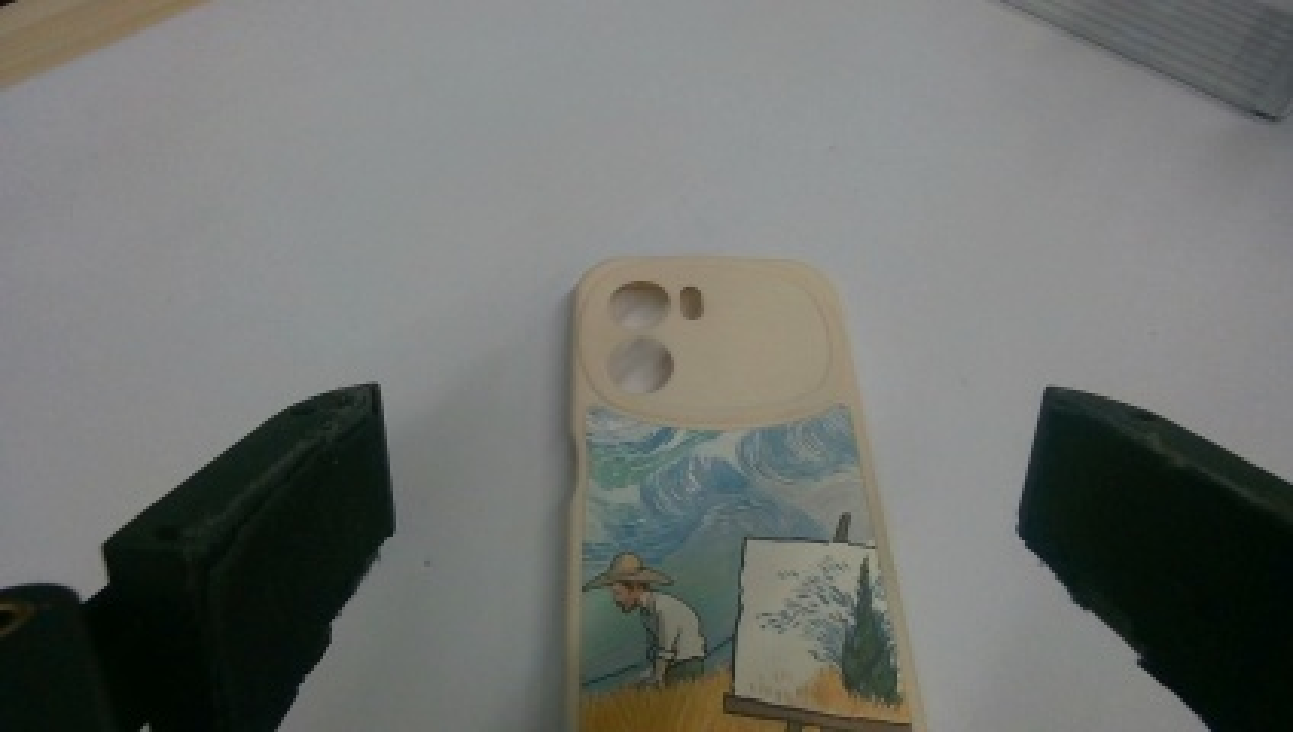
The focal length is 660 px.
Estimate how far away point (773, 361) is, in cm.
19.3
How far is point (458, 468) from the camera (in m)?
0.181
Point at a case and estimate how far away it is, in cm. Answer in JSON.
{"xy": [727, 516], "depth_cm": 16.7}
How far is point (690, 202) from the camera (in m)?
0.237
